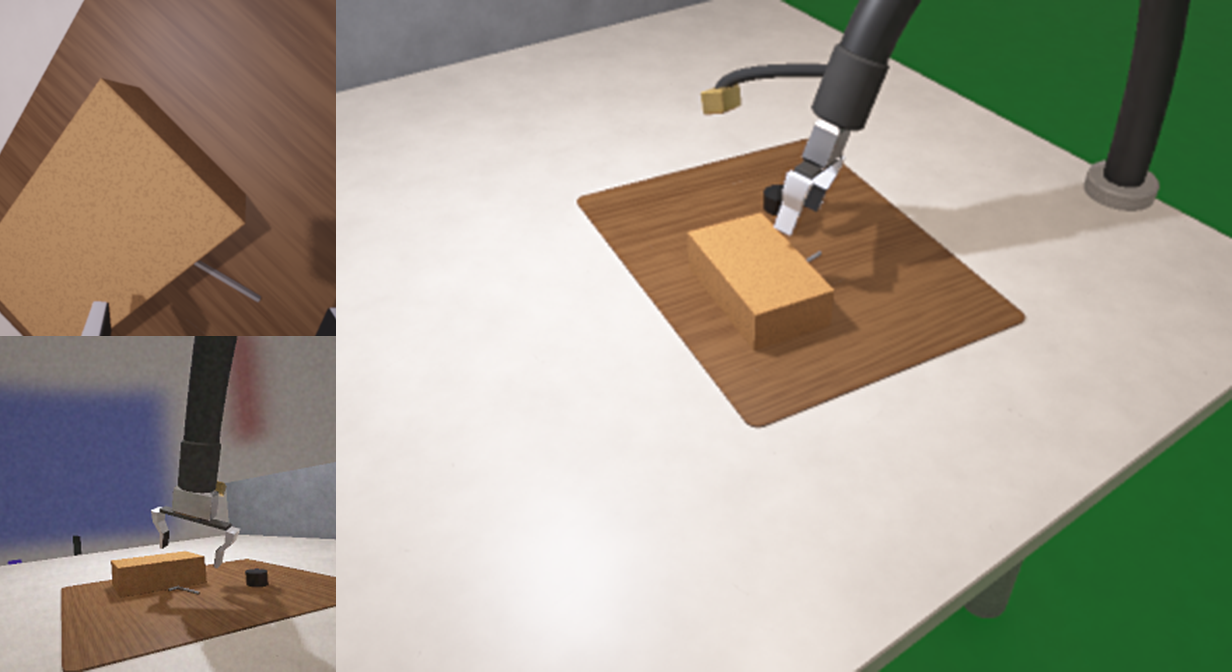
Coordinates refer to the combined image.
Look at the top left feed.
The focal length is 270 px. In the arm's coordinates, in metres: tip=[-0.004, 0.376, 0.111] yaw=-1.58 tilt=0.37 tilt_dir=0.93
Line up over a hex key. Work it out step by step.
Hex key: pixel (228, 280)
Going straight down, the gripper lands at: (225, 257)
Error right in the image ≈ 0.003 m
Error up in the image ≈ -0.014 m
Image right, in the arm's axes = (cos(yaw), sin(yaw)) = (cos(-1.58), sin(-1.58)) = (-0.009, -1.000)
Image up, in the arm's axes = (-sin(yaw), cos(yaw)) = (1.000, -0.009)
Move = error right × image right + error up × image up = 0.003 × (-0.009, -1.000) + (-0.014) × (1.000, -0.009) = (-0.014, -0.003) m
Target = tip + move = (-0.004, 0.376) + (-0.014, -0.003) = (-0.018, 0.373) m
Distance to move = √((-0.014)² + (-0.003)²) = 0.014 m
Already lined up (within 0.02 m)? 0.014 < 0.02, so yes
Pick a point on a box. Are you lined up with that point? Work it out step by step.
Box: pixel (107, 218)
Going straight down, the gripper lands at: (225, 257)
Error right in the image ≈ -0.058 m
Error up in the image ≈ 0.036 m
Image right, in the arm's axes = (cos(yaw), sin(yaw)) = (cos(-1.58), sin(-1.58)) = (-0.009, -1.000)
Image up, in the arm's axes = (-sin(yaw), cos(yaw)) = (1.000, -0.009)
Move = error right × image right + error up × image up = -0.058 × (-0.009, -1.000) + 0.036 × (1.000, -0.009) = (0.037, 0.058) m
Target = tip + move = (-0.004, 0.376) + (0.037, 0.058) = (0.033, 0.434) m
Distance to move = √(0.037² + 0.058²) = 0.069 m
Lined up (within 0.02 m)? 0.069 ≥ 0.02, so no
